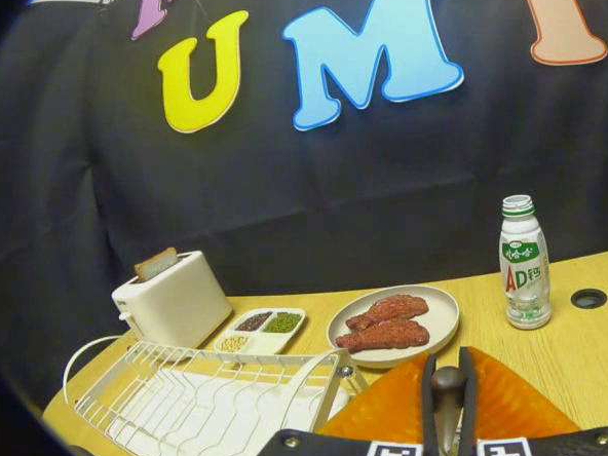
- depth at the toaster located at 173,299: 57.7 cm
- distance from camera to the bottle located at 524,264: 31.9 cm
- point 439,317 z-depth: 45.0 cm
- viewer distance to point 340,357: 32.1 cm
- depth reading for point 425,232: 58.0 cm
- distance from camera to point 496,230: 52.1 cm
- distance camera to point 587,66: 36.0 cm
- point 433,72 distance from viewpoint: 48.7 cm
